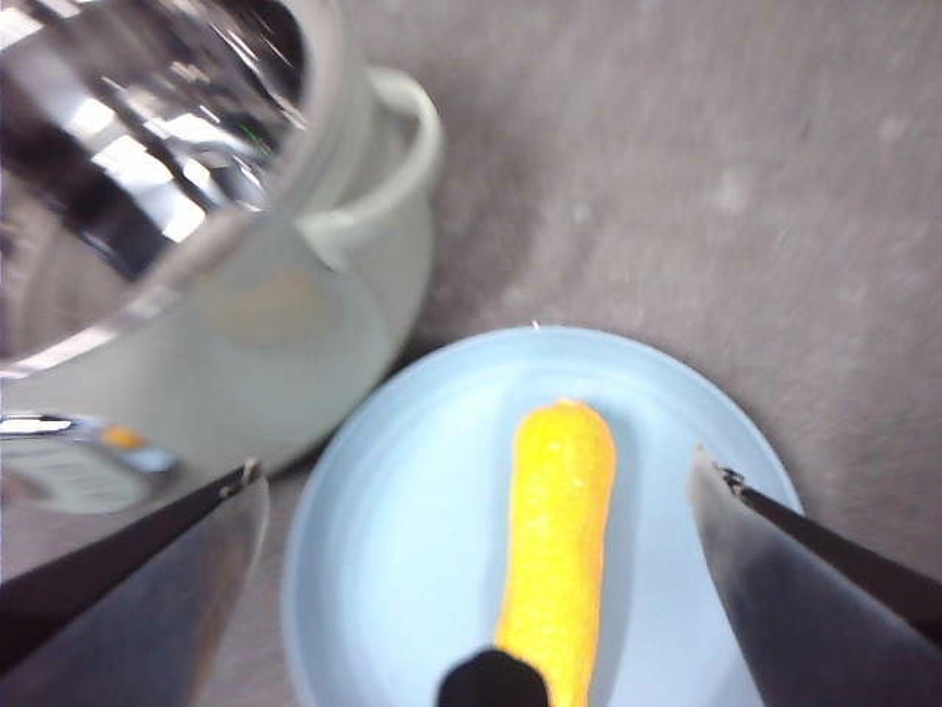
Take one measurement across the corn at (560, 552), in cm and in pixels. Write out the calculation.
True size ≈ 3.5 cm
Edges: (509, 548), (604, 557)
Size in the image = √((604 - 509)² + (557 - 548)²) = 95 px
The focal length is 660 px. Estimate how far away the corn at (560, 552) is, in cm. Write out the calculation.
Depth = focal length · true size / size in the image = 660 · 3.5 / 95 = 24.3 cm
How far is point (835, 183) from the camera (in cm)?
32.9
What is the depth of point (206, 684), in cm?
27.8
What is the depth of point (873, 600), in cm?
8.3
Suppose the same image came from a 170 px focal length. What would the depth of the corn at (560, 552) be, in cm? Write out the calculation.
Depth = focal length · true size / size in the image = 170 · 3.5 / 95 = 6.3 cm
